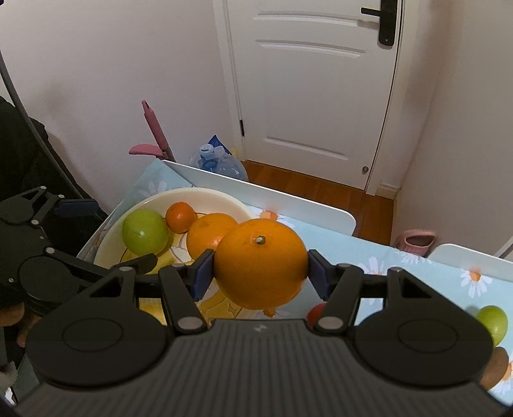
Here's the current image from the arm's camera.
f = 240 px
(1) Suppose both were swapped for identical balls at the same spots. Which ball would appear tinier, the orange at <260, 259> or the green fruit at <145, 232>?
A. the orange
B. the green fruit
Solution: B
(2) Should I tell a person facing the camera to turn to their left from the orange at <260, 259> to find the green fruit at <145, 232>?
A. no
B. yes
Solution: A
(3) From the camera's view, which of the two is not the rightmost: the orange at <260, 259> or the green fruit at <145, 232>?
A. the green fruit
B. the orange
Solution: A
